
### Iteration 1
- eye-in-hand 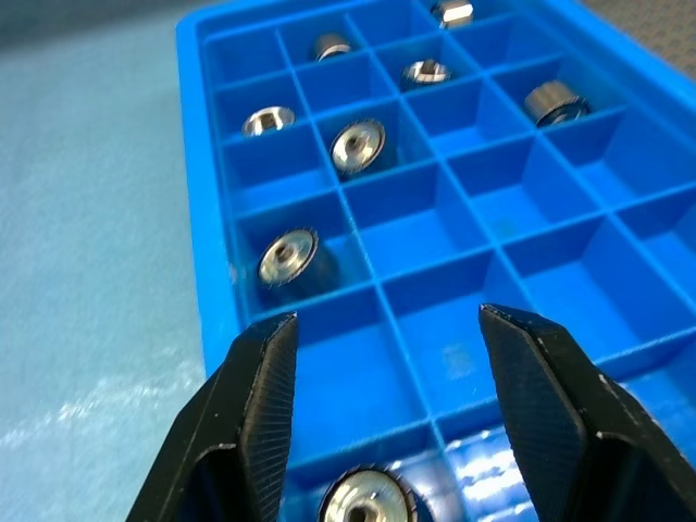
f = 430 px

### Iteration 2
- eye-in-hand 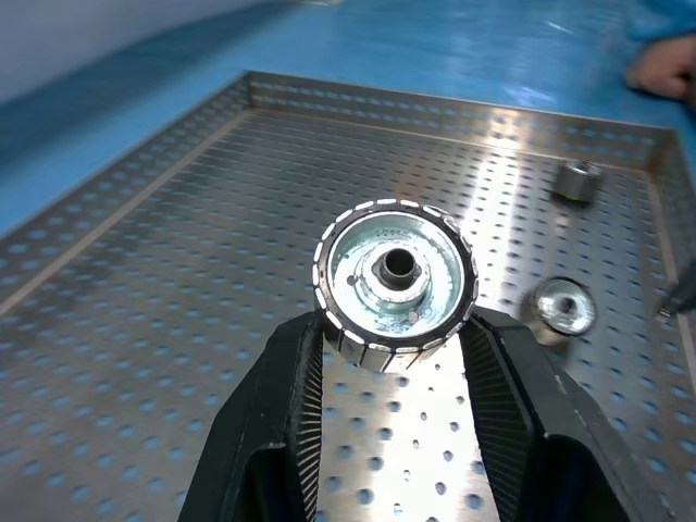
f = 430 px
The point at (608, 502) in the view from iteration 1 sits 6.4 centimetres from the camera.
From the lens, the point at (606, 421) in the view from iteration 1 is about 6.2 centimetres away.
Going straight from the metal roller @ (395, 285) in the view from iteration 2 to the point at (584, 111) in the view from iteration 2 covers 47.1 centimetres.
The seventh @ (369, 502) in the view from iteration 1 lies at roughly 13.8 centimetres from the camera.
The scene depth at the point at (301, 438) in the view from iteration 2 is 6.6 centimetres.
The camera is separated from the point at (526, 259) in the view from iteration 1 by 19.0 centimetres.
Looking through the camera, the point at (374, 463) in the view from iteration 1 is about 15.3 centimetres away.
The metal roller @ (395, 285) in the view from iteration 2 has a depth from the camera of 9.2 centimetres.
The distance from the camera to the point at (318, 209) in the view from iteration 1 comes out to 21.1 centimetres.
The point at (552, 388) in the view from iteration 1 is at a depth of 6.8 centimetres.
